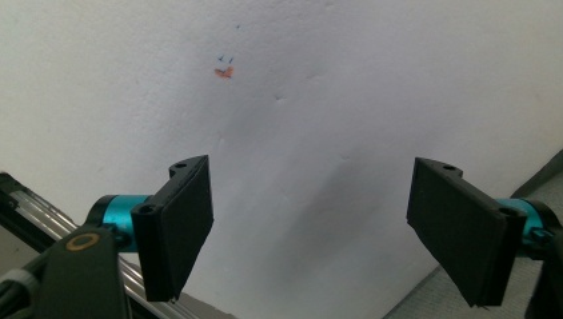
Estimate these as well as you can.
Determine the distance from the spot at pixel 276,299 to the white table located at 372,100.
122 mm.
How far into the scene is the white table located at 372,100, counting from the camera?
131 mm.
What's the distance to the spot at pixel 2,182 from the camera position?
181 mm.
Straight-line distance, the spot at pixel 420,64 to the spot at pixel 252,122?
80 mm.
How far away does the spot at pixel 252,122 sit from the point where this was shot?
143 mm.
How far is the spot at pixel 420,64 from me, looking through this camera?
124 mm.
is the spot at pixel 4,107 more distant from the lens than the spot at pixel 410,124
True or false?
True.
